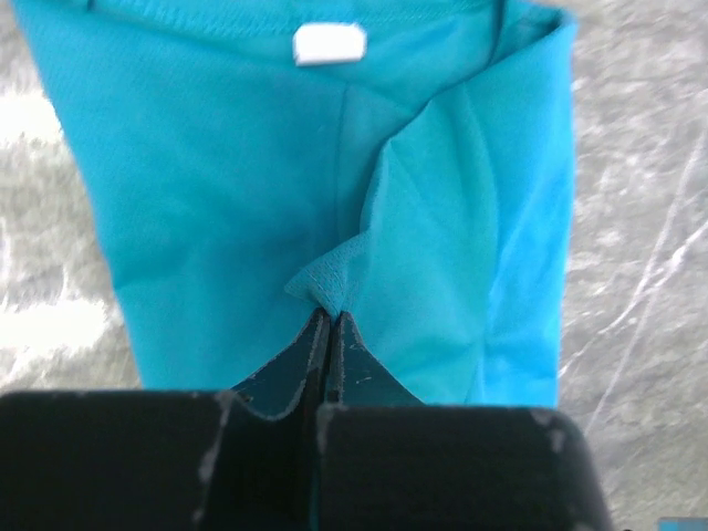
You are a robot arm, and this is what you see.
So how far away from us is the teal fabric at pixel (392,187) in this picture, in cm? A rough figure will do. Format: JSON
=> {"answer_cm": 19}
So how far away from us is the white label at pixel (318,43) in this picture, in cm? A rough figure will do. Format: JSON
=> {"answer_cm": 17}
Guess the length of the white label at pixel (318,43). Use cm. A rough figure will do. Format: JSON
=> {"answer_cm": 3}
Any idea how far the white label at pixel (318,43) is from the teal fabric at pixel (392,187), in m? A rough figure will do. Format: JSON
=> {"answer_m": 0.06}
